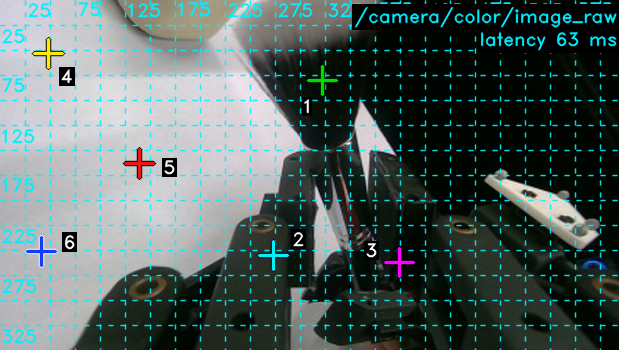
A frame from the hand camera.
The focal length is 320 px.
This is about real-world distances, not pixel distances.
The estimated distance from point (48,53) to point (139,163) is 0.075 metres.
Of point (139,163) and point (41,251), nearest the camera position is point (41,251).
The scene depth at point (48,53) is 0.170 metres.
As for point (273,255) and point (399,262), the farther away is point (399,262).
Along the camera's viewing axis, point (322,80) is 0.084 metres out.
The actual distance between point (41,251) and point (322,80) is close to 0.137 metres.
